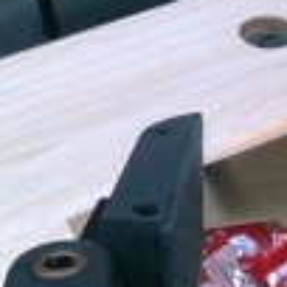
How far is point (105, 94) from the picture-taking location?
464 millimetres

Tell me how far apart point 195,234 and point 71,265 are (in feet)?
0.084

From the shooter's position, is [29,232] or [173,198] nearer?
[173,198]

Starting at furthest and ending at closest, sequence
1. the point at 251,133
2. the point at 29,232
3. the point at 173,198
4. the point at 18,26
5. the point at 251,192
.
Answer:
the point at 18,26 > the point at 251,133 > the point at 29,232 > the point at 251,192 > the point at 173,198

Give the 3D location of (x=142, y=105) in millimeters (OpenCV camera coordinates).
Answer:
(1, -28, 451)

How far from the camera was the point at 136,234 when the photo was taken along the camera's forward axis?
0.250 feet

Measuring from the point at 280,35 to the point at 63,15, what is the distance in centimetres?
130.9

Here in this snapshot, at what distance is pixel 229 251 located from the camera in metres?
0.265

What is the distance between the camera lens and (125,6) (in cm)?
177.1

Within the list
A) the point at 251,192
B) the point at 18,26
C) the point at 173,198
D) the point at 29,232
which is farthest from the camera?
the point at 18,26

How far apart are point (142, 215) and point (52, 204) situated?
1.035 ft

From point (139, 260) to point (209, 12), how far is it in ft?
1.583

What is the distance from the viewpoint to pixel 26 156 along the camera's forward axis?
422 mm

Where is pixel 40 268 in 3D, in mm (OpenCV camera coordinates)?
(-11, 14, 73)

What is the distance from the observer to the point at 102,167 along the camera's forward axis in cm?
40.8

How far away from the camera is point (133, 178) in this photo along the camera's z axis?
3.43 inches

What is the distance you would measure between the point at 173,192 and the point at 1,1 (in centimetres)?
183.6

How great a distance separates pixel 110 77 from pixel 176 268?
40.6 cm

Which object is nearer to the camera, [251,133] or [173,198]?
[173,198]

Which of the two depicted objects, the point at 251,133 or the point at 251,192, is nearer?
the point at 251,192

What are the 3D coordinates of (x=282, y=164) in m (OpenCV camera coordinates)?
(0.022, 0.003, 0.095)

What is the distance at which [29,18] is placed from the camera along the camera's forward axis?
5.749 ft

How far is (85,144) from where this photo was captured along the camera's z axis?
0.425 meters
